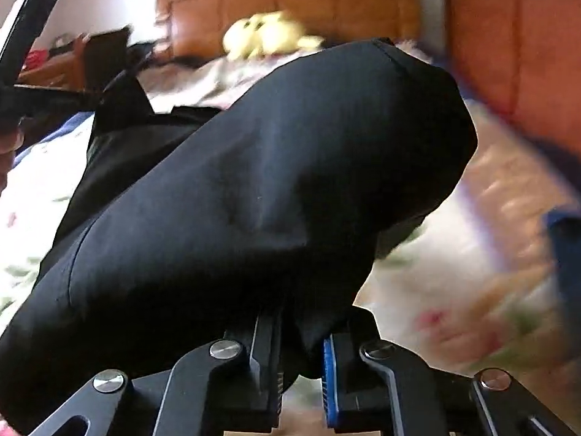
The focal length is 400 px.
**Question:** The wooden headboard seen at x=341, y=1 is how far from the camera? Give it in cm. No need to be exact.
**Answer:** 190 cm

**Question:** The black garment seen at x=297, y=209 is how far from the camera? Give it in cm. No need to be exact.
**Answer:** 10 cm

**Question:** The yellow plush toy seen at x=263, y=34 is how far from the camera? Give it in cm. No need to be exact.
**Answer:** 181 cm

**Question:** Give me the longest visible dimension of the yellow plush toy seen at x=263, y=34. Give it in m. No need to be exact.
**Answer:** 0.41 m

